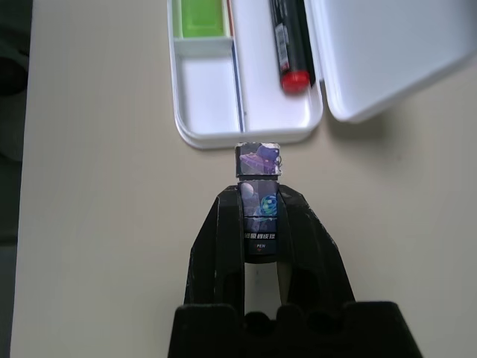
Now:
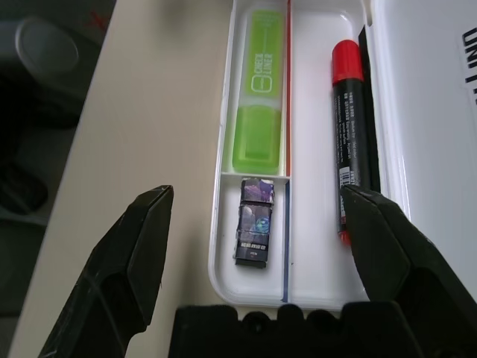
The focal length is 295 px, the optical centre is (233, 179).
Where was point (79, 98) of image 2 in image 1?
[22, 28]
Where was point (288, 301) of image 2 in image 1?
[244, 133]
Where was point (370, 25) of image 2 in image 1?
out of view
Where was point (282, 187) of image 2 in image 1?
[229, 52]
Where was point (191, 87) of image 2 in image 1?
out of view
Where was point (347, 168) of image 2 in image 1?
[281, 25]
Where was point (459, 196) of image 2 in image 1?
[363, 20]
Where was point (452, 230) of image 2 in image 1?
[360, 48]
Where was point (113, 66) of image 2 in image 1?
out of view
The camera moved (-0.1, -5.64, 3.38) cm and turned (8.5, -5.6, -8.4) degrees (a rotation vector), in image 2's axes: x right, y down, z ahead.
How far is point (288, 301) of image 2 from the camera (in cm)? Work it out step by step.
Match in image 1: (244, 133)
Lens distortion: small
Corrected for the turn = (244, 133) rotated by (-8.5, 5.6, 8.4) degrees = (276, 181)
Disparity in y = 181 - 301 = -120 px
Pixels from centre = 181 - 179 = 2 px
Depth = (focal length · move down - pixels from centre · move ahead) / disparity = (295 · (-5.64) - 2 · 3.38) / (-120) = (-1663.8 - 6.76) / (-120) = -1670.56 / (-120) = 13.9 cm
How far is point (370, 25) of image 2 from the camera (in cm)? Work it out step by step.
Match in image 1: out of view, so can't triangulate
Estimated depth ≈ 18.6 cm
